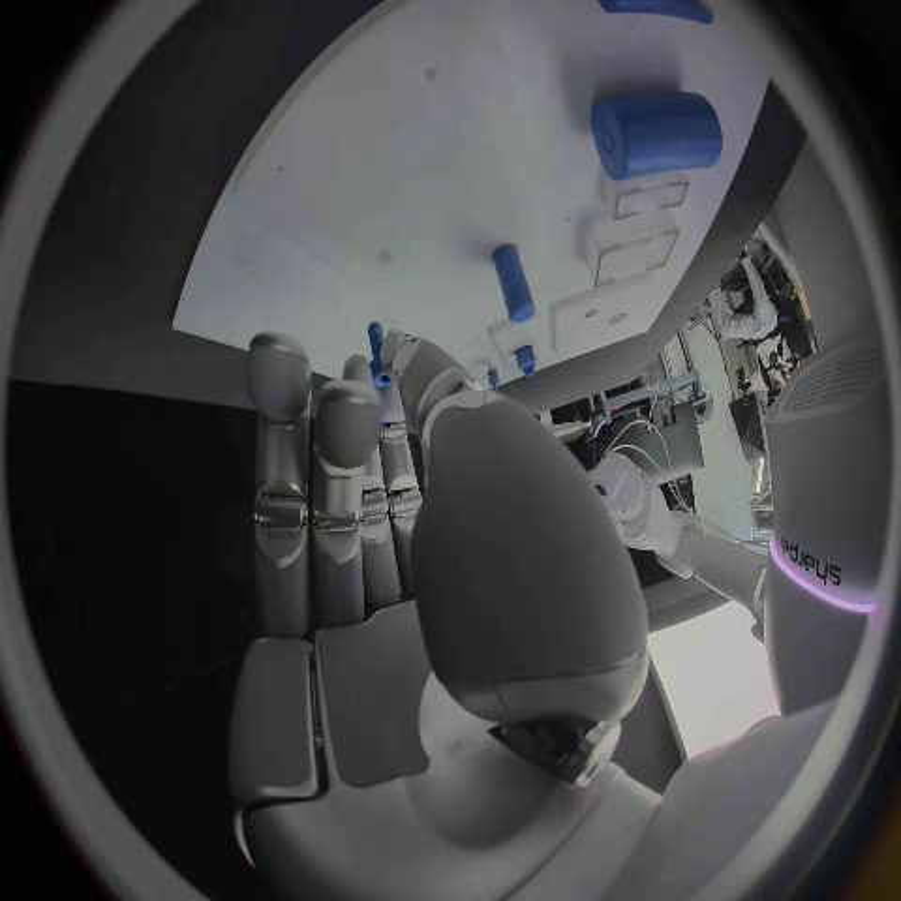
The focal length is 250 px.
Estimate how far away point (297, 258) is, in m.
0.110
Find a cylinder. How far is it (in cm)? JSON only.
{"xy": [520, 308], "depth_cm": 12.5}
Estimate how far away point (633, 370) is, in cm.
51.7
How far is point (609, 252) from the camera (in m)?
0.128
